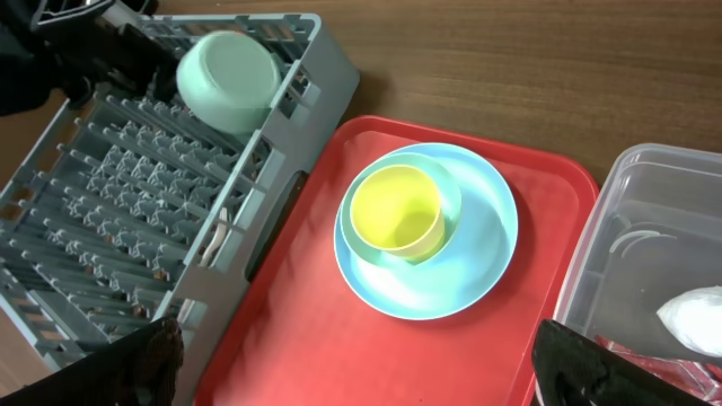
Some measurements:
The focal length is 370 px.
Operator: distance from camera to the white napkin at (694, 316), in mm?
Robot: 243 mm
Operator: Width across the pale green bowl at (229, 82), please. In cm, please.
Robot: 11 cm
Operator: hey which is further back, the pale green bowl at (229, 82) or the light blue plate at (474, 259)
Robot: The pale green bowl
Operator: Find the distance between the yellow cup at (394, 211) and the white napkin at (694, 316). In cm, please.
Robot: 23 cm
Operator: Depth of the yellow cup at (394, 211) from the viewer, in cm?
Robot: 35 cm
